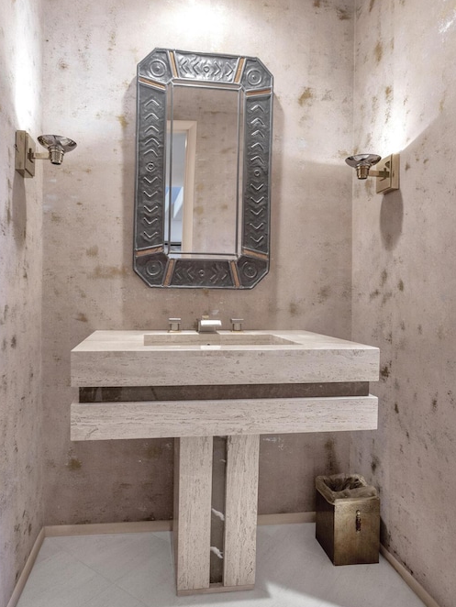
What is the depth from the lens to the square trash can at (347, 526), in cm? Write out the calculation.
Edge pixels: (347, 475), (347, 565)
True span across the view ≈ 36.6 cm
Span in pixels = 565 − 475 = 90 px
Focal length ≈ 430 px
Distance = focal length × true span ÷ span in pixels = 430 × 36.6 ÷ 90 = 174.9 cm
